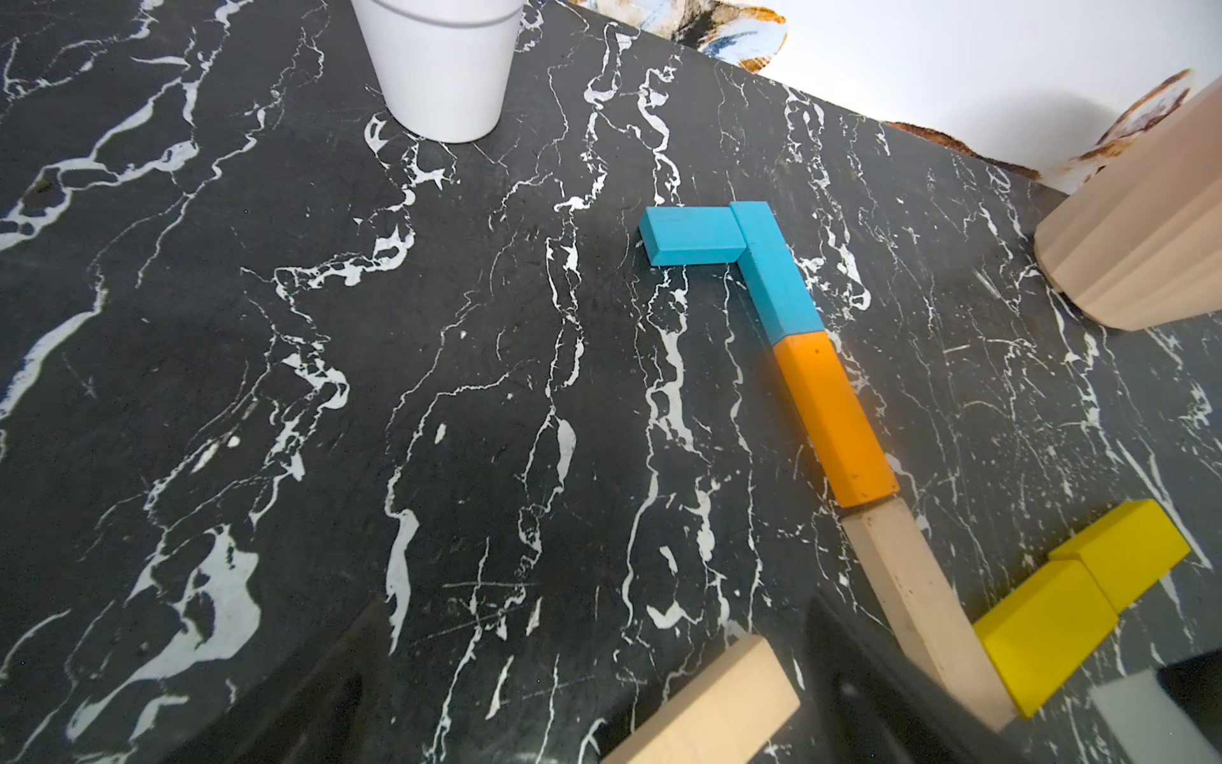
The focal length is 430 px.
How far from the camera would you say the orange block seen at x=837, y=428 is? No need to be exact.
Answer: The camera is 9 in from the orange block seen at x=837, y=428.
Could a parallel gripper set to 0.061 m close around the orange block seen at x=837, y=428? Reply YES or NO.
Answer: YES
